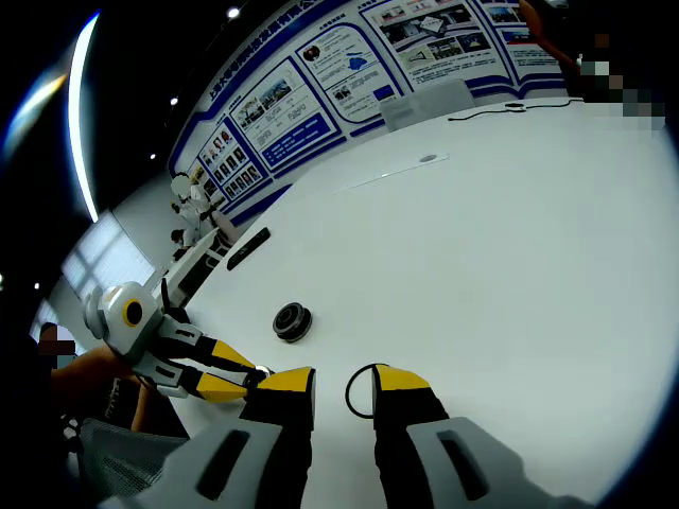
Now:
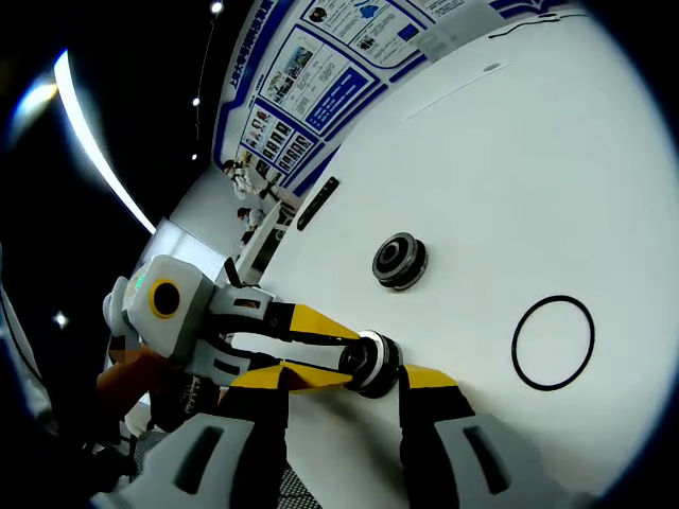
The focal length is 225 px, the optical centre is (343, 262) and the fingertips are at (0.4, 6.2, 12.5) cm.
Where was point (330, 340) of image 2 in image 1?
[237, 367]
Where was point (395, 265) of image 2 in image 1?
[287, 325]
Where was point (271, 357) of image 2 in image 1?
[197, 370]
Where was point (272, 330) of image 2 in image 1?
[199, 353]
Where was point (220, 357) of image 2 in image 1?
[160, 365]
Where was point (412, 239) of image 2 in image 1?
[301, 308]
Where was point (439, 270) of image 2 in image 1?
[318, 333]
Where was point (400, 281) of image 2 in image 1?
[289, 336]
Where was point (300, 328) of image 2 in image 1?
[218, 354]
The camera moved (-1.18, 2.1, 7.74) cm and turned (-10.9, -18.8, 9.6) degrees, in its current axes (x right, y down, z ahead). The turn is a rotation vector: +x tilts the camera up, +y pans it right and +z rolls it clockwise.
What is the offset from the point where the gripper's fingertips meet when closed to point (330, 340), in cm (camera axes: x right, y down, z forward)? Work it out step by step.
In image 1: (237, 367)
Lens distortion: too large to triangulate
Depth by eye: about 13.9 cm
Right of the camera: about -0.9 cm
Down from the camera: about 5.1 cm
Offset = (right, down, depth) - fingertips = (-0.9, 5.1, 13.9) - (0.4, 6.2, 12.5) = (-1.3, -1.1, 1.4) cm
Between the fingers? maybe
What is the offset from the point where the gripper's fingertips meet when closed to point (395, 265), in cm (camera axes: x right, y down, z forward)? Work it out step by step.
In image 1: (287, 325)
Lens distortion: too large to triangulate
Depth by eye: about 15.6 cm
Right of the camera = (x - centre x) * depth / focal length = (395 - 343) * 15.6 / 225 = 3.6 cm
Down from the camera = (y - centre y) * depth / focal length = (265 - 262) * 15.6 / 225 = 0.2 cm
Offset = (right, down, depth) - fingertips = (3.6, 0.2, 15.6) - (0.4, 6.2, 12.5) = (3.2, -6.0, 3.1) cm
Between the fingers? no
